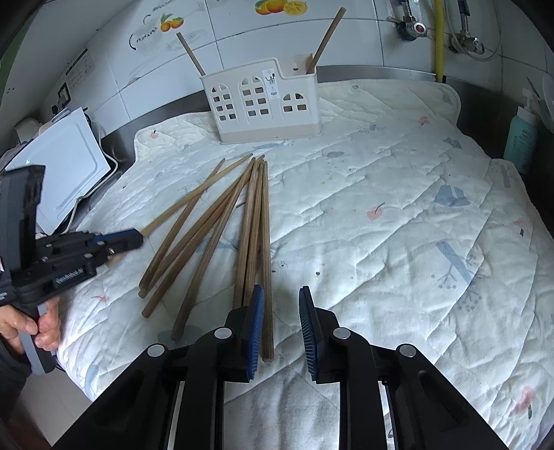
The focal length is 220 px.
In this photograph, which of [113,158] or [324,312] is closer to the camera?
[324,312]

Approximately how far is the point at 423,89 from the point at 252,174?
374mm

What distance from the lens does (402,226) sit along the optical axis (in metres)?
0.164

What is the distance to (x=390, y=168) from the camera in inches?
9.13

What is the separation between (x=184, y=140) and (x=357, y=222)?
44.9 cm

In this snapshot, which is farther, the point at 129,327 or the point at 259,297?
the point at 129,327

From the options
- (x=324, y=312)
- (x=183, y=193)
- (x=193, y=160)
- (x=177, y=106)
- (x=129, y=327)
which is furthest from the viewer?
(x=177, y=106)

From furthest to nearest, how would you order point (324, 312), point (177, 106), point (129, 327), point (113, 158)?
1. point (113, 158)
2. point (177, 106)
3. point (129, 327)
4. point (324, 312)

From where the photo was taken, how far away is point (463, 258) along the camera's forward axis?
0.125 m

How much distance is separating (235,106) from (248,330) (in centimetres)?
35.8

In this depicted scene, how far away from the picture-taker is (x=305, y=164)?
27.2 cm

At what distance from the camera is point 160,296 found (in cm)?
16.0

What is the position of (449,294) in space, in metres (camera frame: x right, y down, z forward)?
(0.117, 0.046, 0.110)

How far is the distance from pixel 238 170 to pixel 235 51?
0.300 metres

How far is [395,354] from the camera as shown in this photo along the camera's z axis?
0.211 feet

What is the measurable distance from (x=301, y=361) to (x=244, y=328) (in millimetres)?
55

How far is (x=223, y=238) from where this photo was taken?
196mm

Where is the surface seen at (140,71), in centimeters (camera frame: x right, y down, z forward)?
(-35.0, -40.0, 38.1)

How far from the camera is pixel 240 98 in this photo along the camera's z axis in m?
0.320

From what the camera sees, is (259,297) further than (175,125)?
No

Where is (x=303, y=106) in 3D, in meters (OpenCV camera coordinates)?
(0.041, -0.187, 0.310)

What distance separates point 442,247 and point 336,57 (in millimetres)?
398

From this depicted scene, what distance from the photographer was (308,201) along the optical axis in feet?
0.698
